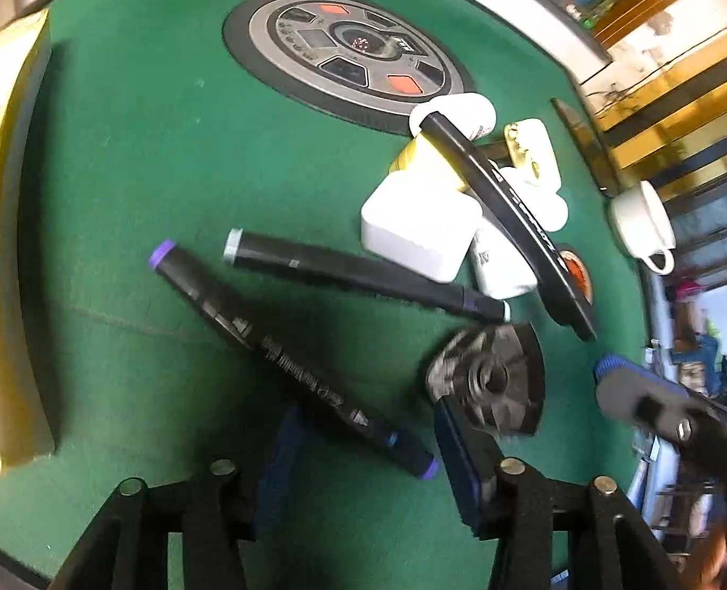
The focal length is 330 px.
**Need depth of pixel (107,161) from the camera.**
The camera is 11.2cm from pixel (107,161).

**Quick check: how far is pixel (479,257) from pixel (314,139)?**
Roughly 10.6cm.

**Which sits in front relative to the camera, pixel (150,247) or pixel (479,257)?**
Pixel (150,247), by the look of it.

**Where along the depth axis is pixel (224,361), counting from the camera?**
Maybe 11.4cm.

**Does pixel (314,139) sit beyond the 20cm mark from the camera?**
no

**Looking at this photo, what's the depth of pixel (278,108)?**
Close to 15.8cm.

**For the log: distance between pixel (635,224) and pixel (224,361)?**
Best guess: 39.5cm.

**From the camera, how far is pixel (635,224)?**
The camera is 26.4cm from pixel (635,224).

